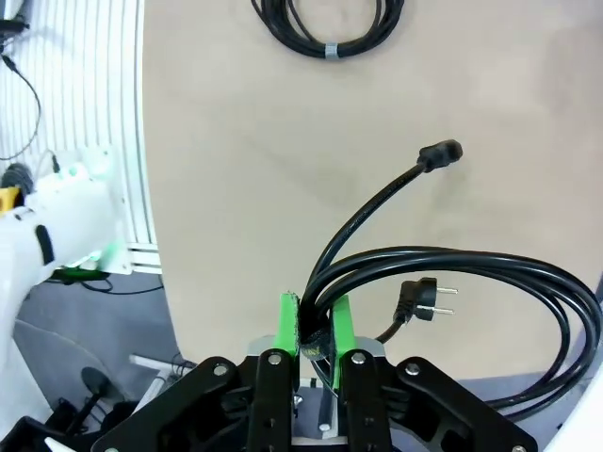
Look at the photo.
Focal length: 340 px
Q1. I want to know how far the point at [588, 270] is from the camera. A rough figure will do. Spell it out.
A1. thirty-four centimetres

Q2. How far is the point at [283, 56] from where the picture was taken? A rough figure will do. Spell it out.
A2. thirty centimetres

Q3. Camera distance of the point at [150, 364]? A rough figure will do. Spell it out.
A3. one hundred seventy-four centimetres

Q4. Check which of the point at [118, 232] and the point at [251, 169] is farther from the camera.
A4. the point at [118, 232]

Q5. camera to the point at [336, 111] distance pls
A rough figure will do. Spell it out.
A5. thirty-two centimetres

